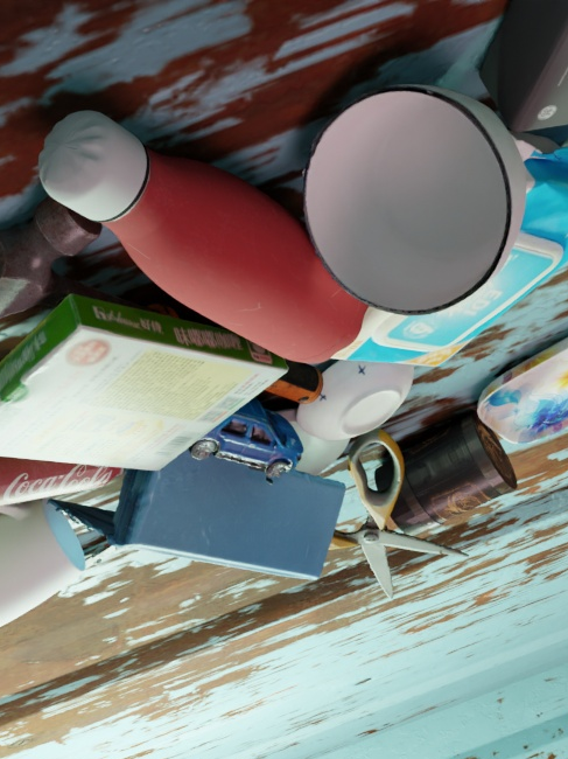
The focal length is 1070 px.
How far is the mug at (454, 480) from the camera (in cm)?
101.3
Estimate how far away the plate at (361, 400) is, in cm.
83.5
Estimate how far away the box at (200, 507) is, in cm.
86.7
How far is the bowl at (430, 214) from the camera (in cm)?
55.9
